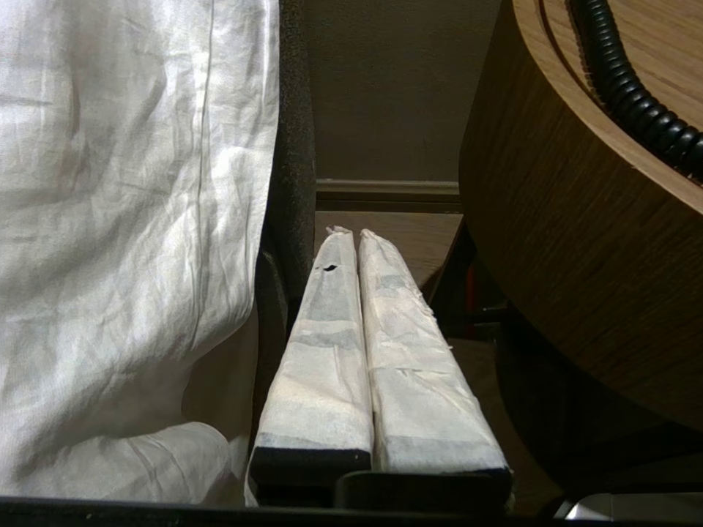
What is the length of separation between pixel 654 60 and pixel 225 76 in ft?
0.705

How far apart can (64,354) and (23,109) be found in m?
0.082

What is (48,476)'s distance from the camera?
0.466ft

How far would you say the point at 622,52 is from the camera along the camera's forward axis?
241mm

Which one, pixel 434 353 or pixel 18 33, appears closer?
pixel 434 353

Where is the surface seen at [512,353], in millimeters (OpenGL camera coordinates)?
(252, -143, -781)

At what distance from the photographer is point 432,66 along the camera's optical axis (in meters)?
0.645

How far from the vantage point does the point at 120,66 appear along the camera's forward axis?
7.77 inches

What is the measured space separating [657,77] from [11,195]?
287 millimetres

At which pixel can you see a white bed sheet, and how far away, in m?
[46,219], 0.154 m

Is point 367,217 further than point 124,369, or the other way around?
point 367,217

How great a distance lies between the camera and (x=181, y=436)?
21.8 centimetres

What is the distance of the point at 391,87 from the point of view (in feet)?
2.212

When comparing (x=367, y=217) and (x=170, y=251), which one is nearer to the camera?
(x=170, y=251)

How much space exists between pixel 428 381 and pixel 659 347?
0.788ft

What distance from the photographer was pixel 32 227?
150mm

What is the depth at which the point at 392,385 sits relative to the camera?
0.263 ft

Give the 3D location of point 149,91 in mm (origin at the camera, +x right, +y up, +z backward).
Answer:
(-90, 77, -210)
